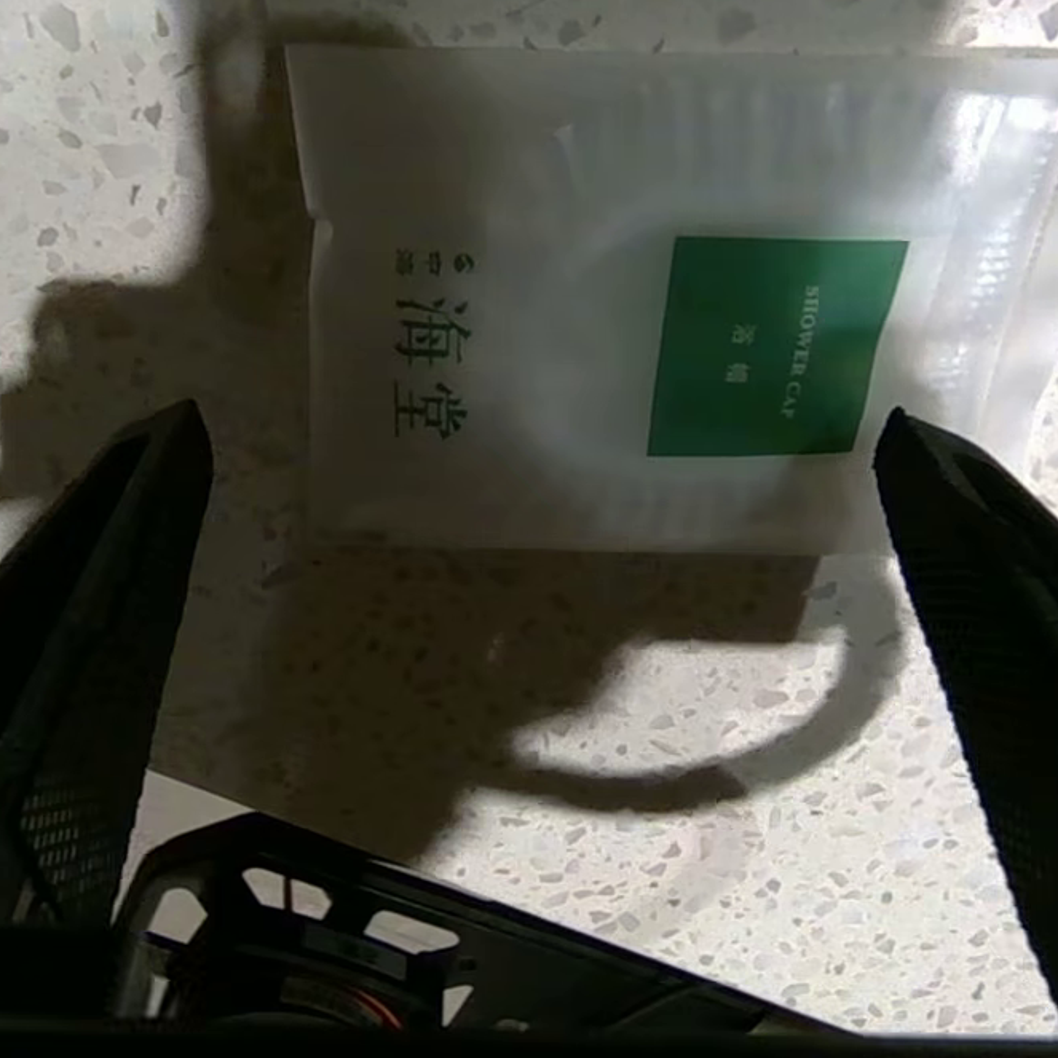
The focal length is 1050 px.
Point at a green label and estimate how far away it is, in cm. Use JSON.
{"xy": [776, 302], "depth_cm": 13.2}
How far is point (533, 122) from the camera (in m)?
0.125
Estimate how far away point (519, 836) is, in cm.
18.2
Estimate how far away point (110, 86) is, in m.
0.127
